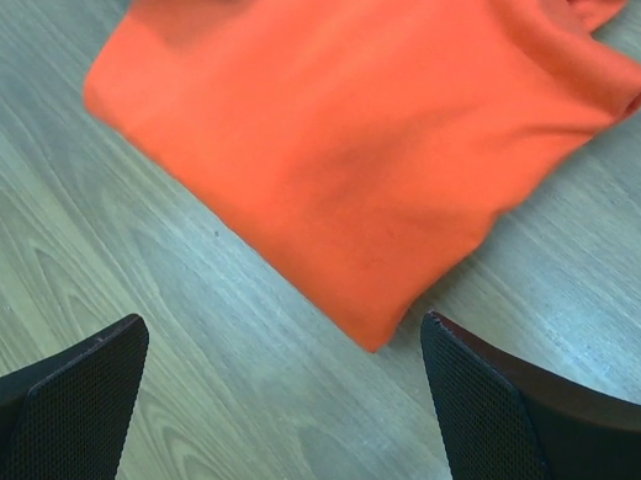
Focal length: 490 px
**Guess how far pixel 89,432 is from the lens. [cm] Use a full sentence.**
The estimated depth of pixel 89,432 from the camera is 10.5cm.

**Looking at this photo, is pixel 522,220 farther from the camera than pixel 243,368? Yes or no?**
no

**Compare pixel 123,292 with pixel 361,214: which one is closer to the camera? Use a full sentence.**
Measured from the camera, the closer of pixel 123,292 and pixel 361,214 is pixel 361,214.

